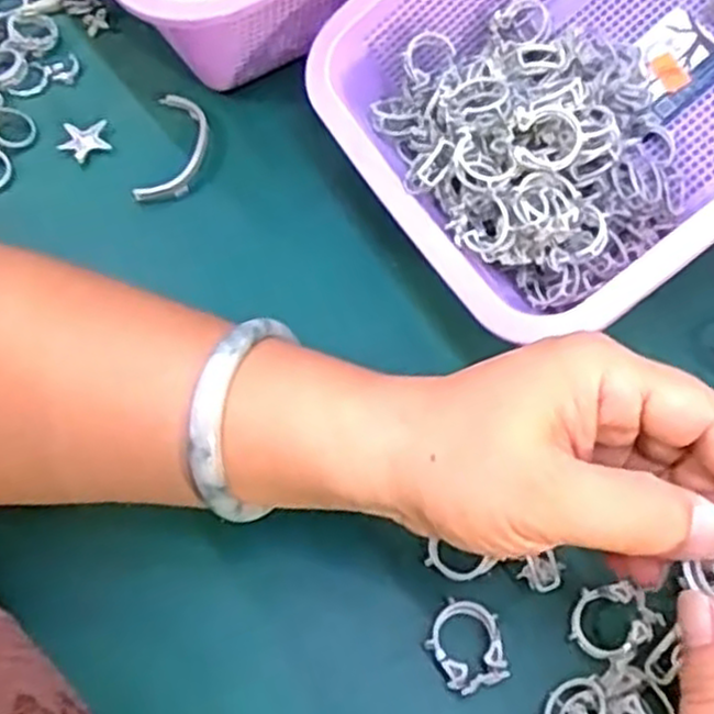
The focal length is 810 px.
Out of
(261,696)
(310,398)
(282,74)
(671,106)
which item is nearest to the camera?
(310,398)

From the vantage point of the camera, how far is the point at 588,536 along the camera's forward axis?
21.7 centimetres

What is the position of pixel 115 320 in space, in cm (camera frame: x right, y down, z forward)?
(-7.8, -1.3, 27.8)

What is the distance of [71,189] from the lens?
40.0 centimetres

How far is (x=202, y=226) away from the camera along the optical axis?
1.296ft

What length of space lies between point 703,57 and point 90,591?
1.142 ft

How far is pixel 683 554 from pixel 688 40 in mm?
261

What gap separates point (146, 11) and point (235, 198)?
0.302 ft

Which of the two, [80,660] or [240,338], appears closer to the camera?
[240,338]

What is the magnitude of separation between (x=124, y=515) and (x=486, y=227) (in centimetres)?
18.1

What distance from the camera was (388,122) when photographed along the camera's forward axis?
35.6cm

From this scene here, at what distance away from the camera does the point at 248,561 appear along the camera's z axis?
0.321 meters

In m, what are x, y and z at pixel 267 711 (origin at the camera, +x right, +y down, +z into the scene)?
(-0.029, 0.122, 0.296)

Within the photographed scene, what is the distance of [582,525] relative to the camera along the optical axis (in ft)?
0.708

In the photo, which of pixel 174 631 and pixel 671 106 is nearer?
pixel 174 631

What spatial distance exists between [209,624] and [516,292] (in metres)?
0.171

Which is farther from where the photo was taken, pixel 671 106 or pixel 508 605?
pixel 671 106

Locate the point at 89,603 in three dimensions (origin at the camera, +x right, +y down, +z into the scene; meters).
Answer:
(-0.096, 0.089, 0.316)

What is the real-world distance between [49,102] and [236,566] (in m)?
0.256

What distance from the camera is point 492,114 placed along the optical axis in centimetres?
31.3

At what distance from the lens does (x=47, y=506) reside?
12.52 inches

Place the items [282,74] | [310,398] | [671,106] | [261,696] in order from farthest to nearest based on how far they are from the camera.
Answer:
[282,74], [671,106], [261,696], [310,398]

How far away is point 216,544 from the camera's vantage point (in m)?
0.323
